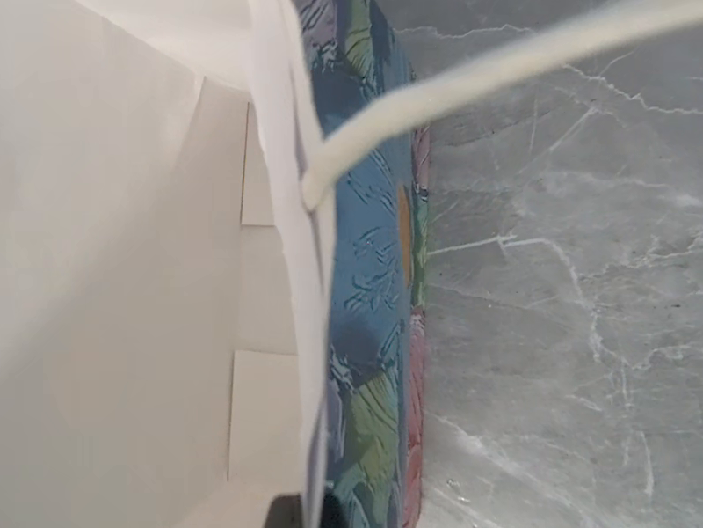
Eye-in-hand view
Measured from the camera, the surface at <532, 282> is 316 millimeters away.
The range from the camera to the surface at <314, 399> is 71 millimeters.
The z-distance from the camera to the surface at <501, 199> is 319 millimeters.
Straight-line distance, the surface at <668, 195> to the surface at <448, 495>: 179 millimeters.
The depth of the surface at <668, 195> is 300 millimeters.
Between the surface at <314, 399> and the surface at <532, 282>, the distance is 263 millimeters.
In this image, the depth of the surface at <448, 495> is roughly 328 millimeters.
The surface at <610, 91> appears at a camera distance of 305 millimeters.
